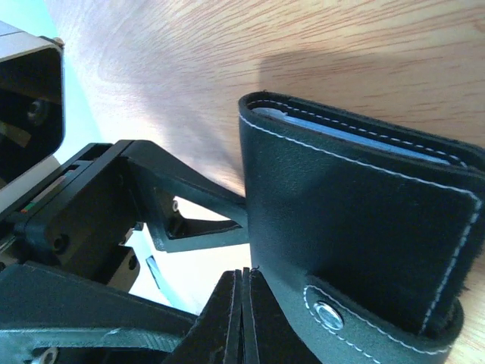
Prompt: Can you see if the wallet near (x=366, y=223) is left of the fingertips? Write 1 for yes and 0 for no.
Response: 0

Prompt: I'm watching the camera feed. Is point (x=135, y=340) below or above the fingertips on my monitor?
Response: below

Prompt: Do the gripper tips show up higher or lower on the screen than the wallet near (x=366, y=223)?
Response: lower

